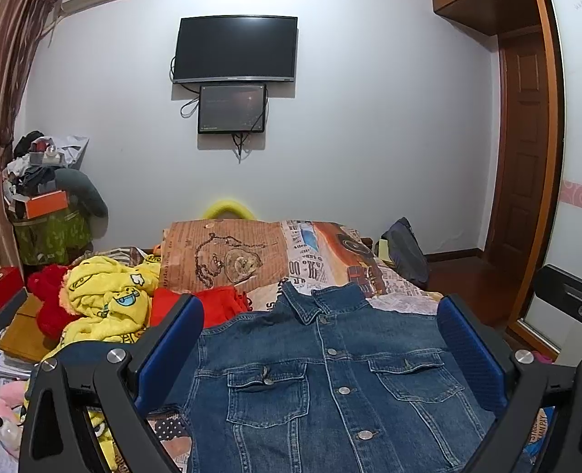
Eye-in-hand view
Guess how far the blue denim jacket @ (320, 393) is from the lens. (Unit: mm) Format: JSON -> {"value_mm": 355}
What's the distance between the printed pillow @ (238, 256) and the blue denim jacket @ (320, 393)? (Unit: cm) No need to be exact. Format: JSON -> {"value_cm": 60}
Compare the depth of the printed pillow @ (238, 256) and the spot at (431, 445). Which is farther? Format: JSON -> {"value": "printed pillow @ (238, 256)"}
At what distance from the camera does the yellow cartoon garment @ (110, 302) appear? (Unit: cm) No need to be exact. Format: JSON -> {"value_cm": 55}
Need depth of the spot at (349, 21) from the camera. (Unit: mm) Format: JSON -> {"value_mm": 1413}
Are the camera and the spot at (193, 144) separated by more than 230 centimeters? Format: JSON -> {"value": false}
